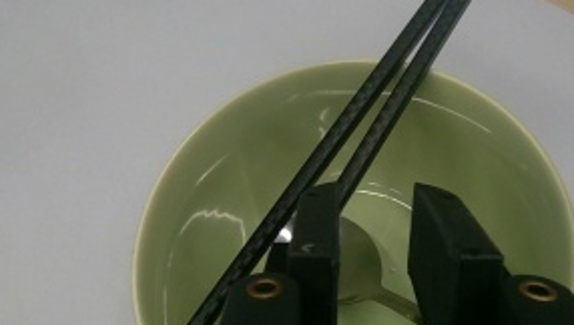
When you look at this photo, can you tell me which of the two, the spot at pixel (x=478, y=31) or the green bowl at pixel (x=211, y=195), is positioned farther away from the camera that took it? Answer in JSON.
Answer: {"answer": "spot at pixel (x=478, y=31)"}
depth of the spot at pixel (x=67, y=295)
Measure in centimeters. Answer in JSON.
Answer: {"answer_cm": 20.3}
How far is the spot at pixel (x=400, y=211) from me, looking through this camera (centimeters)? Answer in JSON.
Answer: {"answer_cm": 17.2}
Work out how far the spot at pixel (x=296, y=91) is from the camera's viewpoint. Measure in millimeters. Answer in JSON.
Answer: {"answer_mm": 156}
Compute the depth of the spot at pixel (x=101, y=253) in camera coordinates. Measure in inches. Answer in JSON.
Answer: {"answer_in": 8.3}
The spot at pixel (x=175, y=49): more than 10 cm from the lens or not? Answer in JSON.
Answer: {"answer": true}
